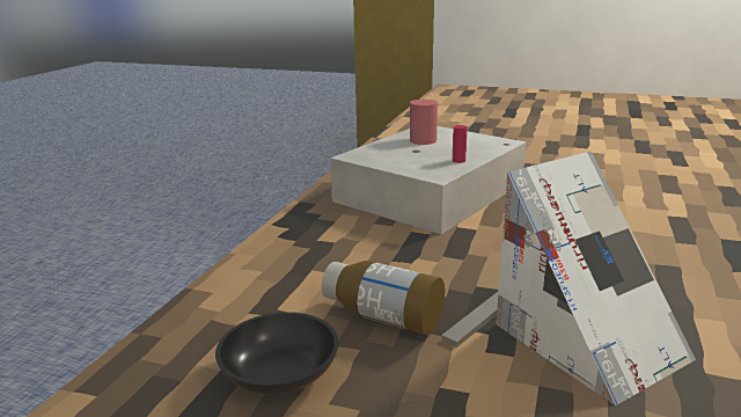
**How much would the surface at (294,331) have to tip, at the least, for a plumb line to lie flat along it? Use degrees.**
38 deg

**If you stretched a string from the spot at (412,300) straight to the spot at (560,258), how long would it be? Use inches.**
4.2 inches

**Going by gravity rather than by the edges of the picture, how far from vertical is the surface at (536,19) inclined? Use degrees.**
0 deg

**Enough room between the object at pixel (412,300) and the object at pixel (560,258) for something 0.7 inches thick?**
yes

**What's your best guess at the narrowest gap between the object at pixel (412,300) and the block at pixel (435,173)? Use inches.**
5.6 inches

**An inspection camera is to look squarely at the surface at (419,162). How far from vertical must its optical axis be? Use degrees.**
0 deg

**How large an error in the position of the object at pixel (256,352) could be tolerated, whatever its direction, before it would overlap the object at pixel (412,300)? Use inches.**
1.3 inches

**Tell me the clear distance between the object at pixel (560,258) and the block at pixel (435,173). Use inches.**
6.0 inches

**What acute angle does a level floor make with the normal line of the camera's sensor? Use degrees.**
23 deg

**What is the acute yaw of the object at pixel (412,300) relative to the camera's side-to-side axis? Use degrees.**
28 deg

